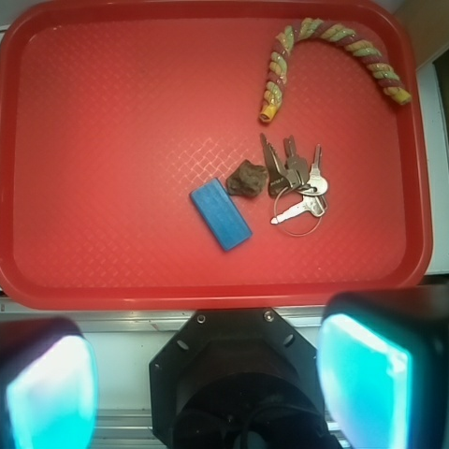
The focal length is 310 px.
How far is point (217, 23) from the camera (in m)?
0.30
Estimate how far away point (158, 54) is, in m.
0.30
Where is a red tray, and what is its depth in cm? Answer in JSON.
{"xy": [94, 141], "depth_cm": 29.0}
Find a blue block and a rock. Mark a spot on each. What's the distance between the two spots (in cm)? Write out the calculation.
Blue block: at (221, 216), depth: about 27.4 cm
Rock: at (247, 179), depth: about 25.7 cm
Offset across the image: about 3.7 cm
Depth offset = 27.4 - 25.7 = 1.7 cm
Total distance = sqrt(offset across the image^2 + depth offset^2) = sqrt(3.7^2 + 1.7^2) = 4.1 cm
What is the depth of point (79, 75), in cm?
29.4
